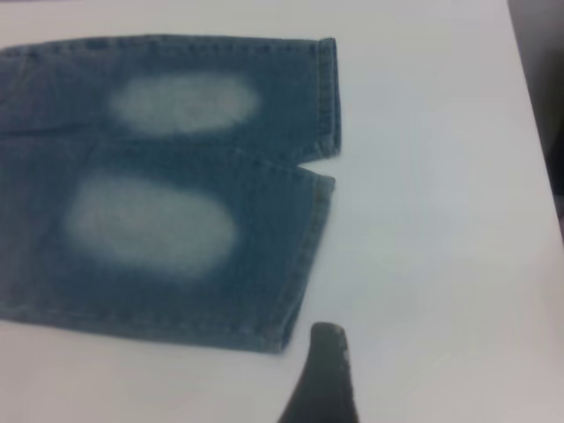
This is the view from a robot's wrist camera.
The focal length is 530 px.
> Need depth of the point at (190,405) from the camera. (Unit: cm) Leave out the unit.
44.5
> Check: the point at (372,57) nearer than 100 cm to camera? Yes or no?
Yes
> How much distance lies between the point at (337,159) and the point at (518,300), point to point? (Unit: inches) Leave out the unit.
8.6
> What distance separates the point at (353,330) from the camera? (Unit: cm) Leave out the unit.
46.3
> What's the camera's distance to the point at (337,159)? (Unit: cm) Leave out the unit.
55.8
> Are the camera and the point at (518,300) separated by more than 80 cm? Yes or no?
No
